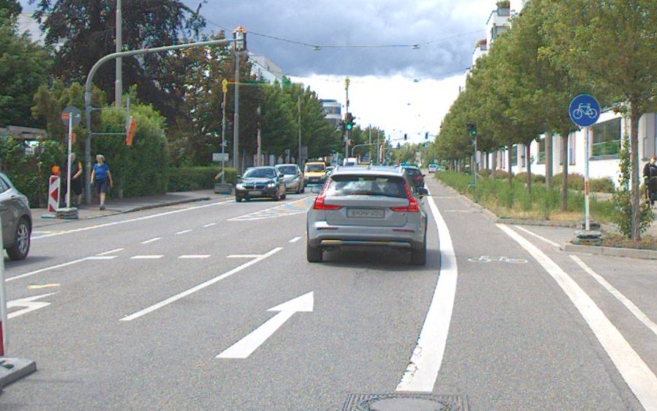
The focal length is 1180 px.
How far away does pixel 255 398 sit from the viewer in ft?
24.3

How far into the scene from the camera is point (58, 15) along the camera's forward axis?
65.0 meters

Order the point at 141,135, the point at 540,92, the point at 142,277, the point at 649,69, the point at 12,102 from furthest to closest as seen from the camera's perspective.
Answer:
the point at 141,135 → the point at 12,102 → the point at 540,92 → the point at 649,69 → the point at 142,277

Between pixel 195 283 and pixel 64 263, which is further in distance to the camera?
pixel 64 263

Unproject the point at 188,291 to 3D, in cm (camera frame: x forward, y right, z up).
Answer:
(1385, -162, -95)

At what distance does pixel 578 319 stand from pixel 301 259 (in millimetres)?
7626

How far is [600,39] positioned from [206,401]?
49.3 feet

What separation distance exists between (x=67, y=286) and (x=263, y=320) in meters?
4.41

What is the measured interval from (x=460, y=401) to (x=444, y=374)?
94 centimetres

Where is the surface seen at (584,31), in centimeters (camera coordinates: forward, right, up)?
(2060, 452, 292)

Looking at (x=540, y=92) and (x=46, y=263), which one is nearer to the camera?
(x=46, y=263)

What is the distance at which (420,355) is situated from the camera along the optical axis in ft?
30.7

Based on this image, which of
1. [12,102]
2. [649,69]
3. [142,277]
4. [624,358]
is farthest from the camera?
[12,102]

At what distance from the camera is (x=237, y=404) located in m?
7.26

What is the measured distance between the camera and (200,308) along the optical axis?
12360mm

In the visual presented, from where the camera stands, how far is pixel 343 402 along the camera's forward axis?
7351 millimetres

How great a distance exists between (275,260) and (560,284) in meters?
4.99

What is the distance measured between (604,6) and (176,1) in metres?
50.4

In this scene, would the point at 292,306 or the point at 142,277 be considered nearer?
the point at 292,306

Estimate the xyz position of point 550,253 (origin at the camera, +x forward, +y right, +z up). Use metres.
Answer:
(20.72, 3.91, -0.80)

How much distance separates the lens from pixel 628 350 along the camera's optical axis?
31.6ft

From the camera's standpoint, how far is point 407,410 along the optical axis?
7.18 metres

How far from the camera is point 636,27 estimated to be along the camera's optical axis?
20.8 metres
